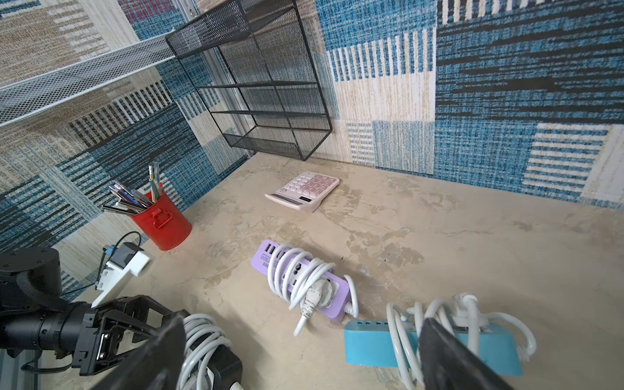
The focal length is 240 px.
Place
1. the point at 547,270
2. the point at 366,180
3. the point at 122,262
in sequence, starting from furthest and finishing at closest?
the point at 366,180
the point at 122,262
the point at 547,270

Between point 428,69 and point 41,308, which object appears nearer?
point 41,308

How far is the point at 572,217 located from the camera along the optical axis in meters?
0.357

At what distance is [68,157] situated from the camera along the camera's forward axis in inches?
22.03

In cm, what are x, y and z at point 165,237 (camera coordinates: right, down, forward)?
(-35.6, 9.5, 57.2)

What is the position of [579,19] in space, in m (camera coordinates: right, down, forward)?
(0.310, -0.189, 0.292)

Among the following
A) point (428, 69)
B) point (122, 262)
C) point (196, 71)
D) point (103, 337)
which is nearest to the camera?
point (103, 337)

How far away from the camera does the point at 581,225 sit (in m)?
0.346

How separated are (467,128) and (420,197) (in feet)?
0.442

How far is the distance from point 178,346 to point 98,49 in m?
0.765

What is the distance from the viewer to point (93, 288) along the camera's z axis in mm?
571

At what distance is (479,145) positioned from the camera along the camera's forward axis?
43.4 cm

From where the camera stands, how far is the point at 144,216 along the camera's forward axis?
1.738ft

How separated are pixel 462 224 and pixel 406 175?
15.9 cm

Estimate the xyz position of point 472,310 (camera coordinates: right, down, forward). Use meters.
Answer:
(0.141, 0.095, 0.216)

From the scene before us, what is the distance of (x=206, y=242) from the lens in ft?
1.860

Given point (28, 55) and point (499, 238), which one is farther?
point (28, 55)

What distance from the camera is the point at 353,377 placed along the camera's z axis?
289 mm

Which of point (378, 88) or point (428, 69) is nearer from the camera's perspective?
point (428, 69)

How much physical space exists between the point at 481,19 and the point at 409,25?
0.099m

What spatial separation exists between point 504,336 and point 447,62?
36.3 cm

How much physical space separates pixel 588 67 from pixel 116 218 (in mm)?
977

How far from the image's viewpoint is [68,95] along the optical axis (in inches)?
20.10
